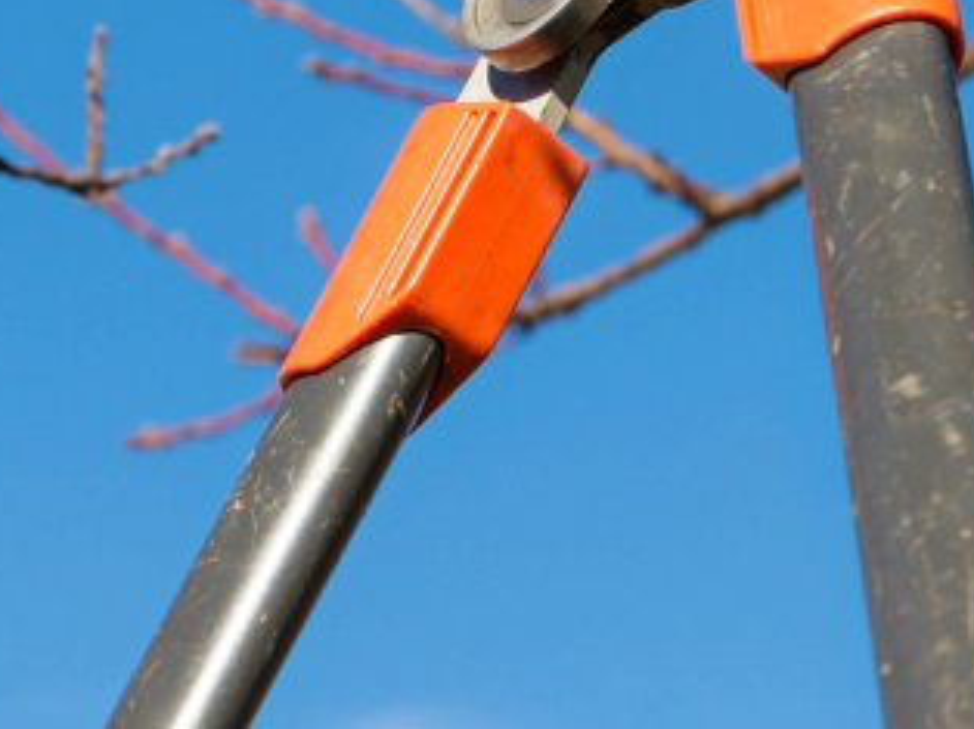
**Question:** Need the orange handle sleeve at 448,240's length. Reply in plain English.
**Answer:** Approximately 7.0 cm.

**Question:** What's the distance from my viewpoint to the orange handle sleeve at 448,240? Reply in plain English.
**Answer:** Looks like 63.2 cm.

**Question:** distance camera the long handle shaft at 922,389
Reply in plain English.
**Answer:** Estimated at 55.4 cm.

